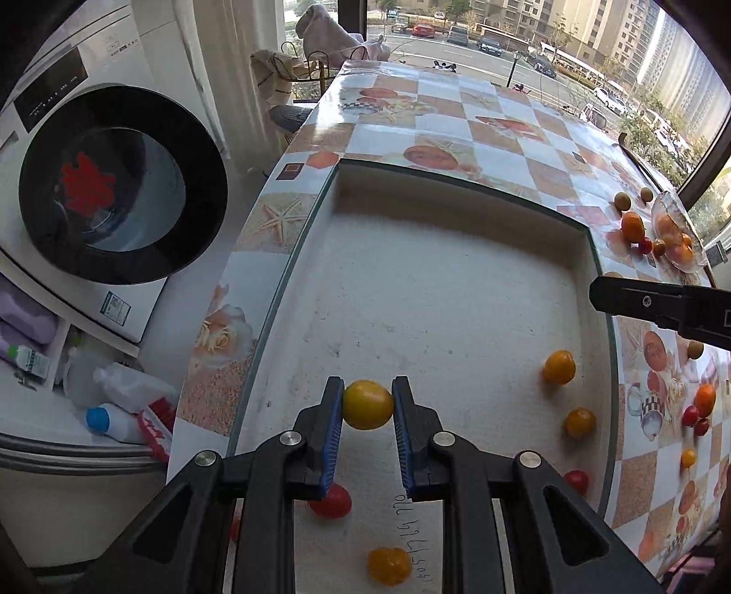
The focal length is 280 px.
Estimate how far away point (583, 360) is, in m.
0.16
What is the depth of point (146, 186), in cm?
53.4
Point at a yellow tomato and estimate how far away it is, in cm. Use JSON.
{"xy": [368, 405], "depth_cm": 10.9}
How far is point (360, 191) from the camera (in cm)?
20.3
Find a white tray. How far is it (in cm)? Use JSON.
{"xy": [457, 283], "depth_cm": 18.1}
